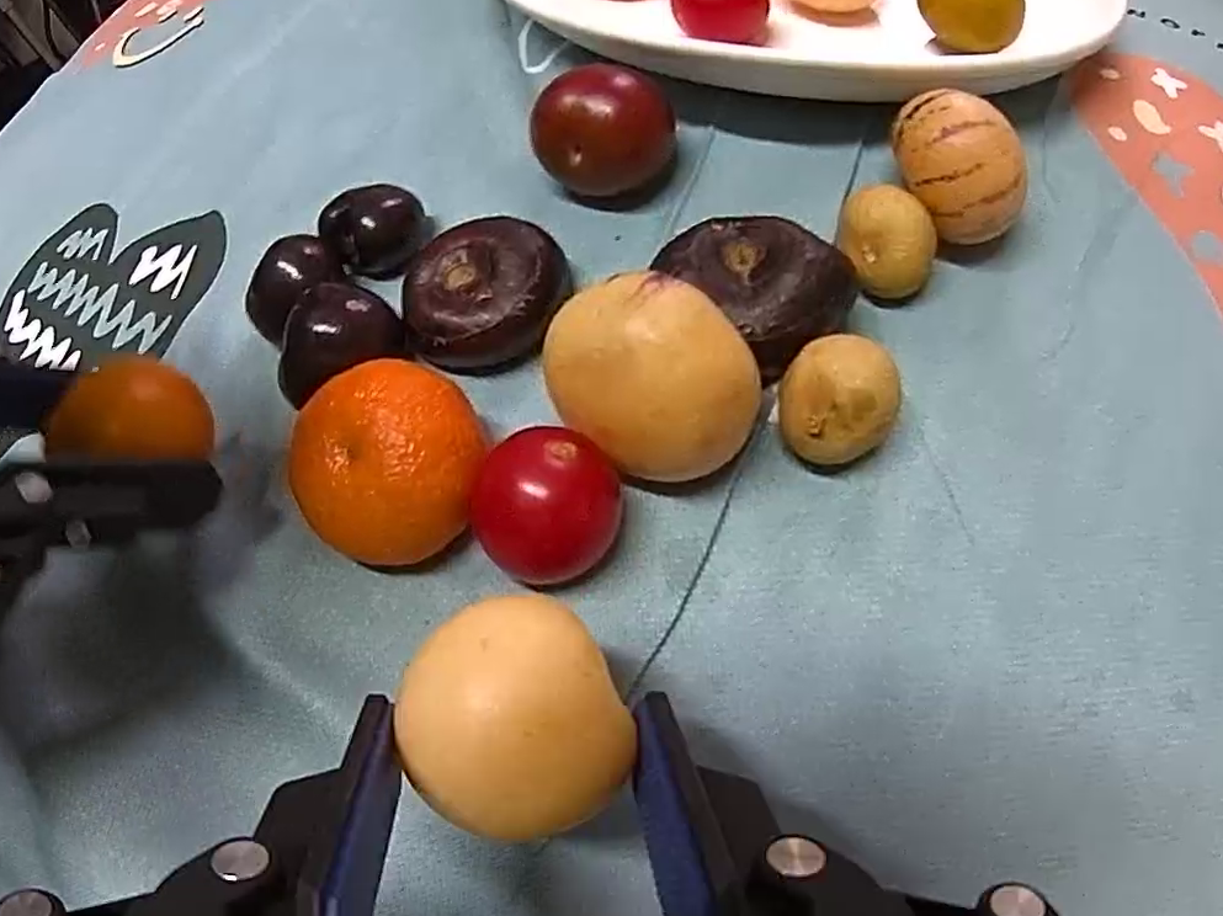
Width across the pale fruit @ column 514, row 729, please.

approximately 3.4 centimeters

Tell me how far into the scene the pale fruit @ column 514, row 729 sits, measured from the camera.

approximately 10.3 centimeters

